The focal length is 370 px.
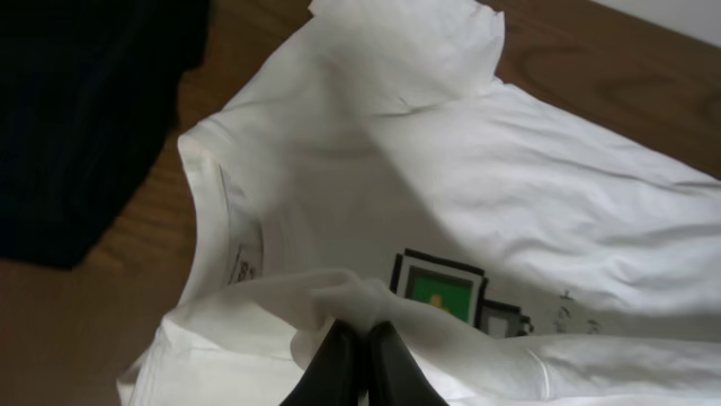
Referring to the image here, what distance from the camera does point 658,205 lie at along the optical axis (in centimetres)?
37.1

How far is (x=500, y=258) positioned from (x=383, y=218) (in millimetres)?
110

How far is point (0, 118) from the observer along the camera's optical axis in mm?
232

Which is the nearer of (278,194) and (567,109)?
(278,194)

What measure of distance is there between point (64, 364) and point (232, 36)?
0.258 m

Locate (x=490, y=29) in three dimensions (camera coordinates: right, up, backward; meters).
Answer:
(0.125, 0.170, -0.355)

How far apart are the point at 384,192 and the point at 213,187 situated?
0.431 feet

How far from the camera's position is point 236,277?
259 mm

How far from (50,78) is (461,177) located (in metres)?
0.312

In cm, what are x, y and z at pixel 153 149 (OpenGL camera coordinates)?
(-14.9, 3.9, -25.9)

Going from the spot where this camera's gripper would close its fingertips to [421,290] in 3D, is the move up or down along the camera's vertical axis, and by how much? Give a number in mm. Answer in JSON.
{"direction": "down", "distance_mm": 36}

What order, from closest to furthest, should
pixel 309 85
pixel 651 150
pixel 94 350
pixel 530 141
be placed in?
pixel 94 350 → pixel 309 85 → pixel 530 141 → pixel 651 150

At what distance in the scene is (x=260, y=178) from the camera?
0.278 m

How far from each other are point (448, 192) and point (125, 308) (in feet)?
0.840

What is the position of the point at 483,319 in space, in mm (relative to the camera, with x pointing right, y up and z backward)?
(100, -96, -302)

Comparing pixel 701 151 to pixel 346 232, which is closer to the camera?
pixel 346 232

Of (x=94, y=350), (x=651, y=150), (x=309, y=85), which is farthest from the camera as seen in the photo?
(x=651, y=150)

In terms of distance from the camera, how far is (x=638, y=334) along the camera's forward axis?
1.106ft

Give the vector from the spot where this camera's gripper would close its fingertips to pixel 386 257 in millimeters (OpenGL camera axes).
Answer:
(20, -9, -197)

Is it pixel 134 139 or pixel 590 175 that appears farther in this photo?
pixel 590 175

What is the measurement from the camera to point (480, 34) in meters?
0.353

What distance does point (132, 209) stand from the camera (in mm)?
253

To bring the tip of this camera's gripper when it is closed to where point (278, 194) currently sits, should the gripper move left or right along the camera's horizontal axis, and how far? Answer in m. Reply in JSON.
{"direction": "left", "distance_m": 0.063}

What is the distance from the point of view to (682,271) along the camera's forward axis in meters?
0.362

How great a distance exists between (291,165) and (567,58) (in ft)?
1.012

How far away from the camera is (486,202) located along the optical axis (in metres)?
0.322

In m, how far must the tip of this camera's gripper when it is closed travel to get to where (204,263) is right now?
0.191
